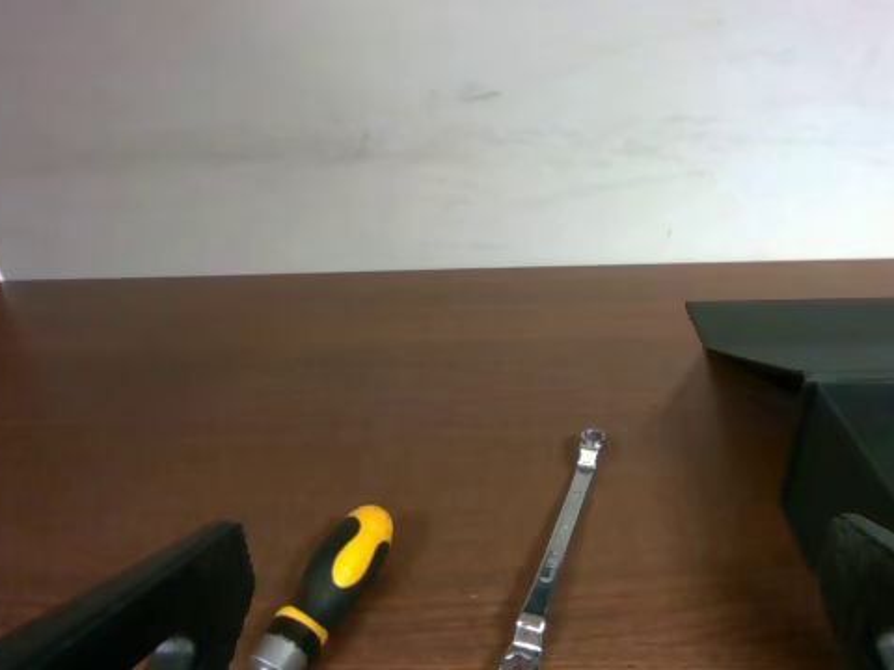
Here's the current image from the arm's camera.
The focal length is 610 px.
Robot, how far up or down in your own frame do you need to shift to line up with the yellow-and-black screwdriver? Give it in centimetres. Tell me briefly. 13.9 cm down.
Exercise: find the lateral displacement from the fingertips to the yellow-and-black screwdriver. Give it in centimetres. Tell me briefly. 8.6 cm to the left or so.
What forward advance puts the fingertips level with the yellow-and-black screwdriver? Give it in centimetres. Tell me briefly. It's 13.1 cm.
